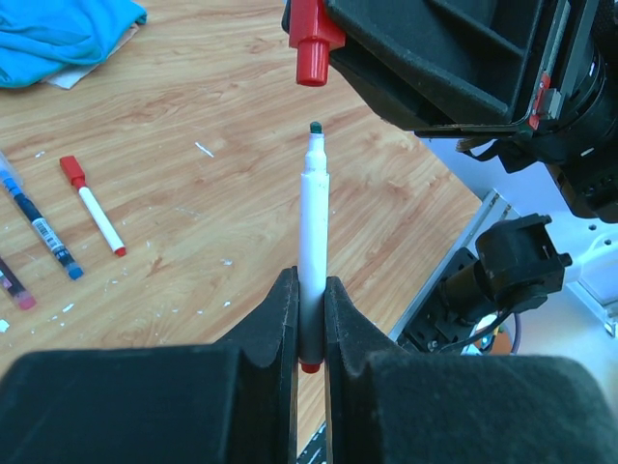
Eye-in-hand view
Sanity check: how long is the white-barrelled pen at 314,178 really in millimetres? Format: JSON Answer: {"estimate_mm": 80}
